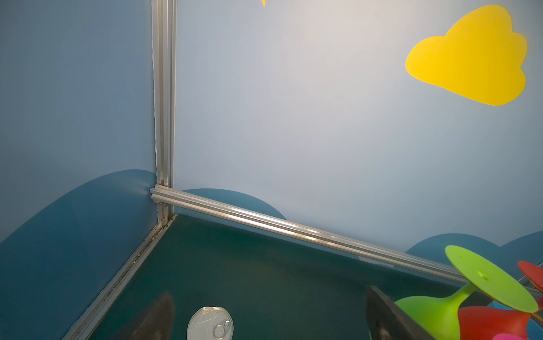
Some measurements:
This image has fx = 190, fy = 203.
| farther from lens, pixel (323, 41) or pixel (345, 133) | pixel (345, 133) |
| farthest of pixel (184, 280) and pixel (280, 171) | pixel (280, 171) |
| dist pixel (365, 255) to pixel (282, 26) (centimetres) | 56.8 |
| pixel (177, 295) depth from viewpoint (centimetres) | 39.3 |
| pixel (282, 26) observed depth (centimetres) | 36.5 |
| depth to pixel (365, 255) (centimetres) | 55.3 |
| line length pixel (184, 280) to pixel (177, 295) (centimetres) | 3.4 |
